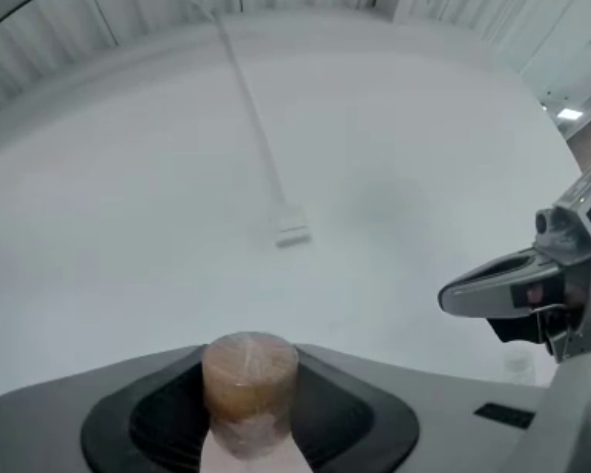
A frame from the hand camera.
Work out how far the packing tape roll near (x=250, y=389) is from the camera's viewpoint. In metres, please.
0.073 metres

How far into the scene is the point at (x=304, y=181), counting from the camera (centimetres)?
65.0 centimetres

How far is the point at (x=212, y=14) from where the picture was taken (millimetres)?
904 millimetres

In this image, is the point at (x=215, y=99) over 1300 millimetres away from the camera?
no

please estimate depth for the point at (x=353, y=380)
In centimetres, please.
7.1 centimetres

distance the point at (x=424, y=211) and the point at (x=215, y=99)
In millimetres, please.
782 millimetres

